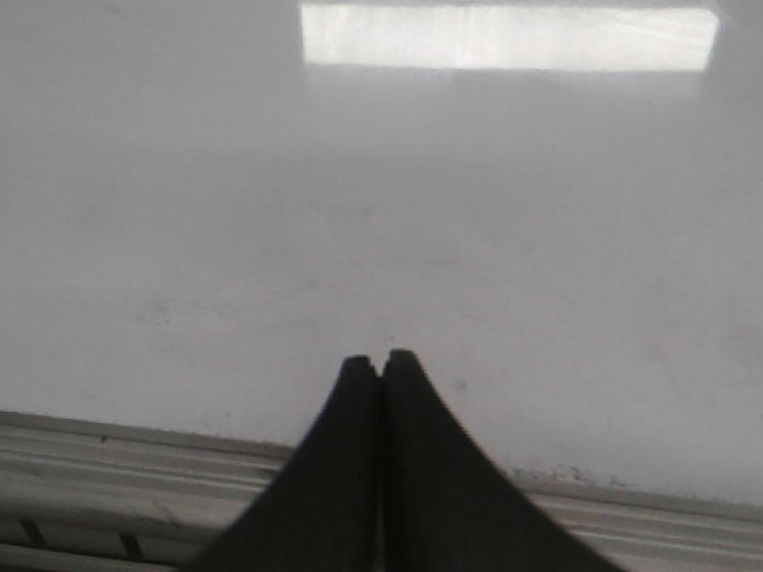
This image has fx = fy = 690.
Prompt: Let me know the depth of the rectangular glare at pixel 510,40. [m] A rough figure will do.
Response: 0.17 m.

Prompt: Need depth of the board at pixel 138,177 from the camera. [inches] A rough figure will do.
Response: 7 in.

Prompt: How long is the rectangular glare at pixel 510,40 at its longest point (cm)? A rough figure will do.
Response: 10 cm.

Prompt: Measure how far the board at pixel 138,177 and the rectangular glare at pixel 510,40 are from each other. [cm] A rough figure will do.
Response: 10 cm.

